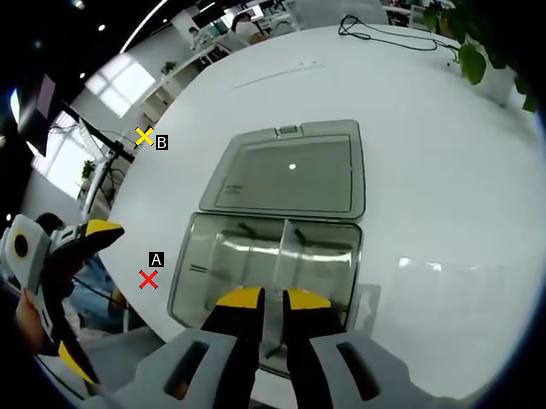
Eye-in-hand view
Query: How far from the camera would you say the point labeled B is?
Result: Around 351.2 cm
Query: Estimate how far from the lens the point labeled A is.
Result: Around 23.9 cm
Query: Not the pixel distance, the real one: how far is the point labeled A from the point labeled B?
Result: Around 492.4 cm
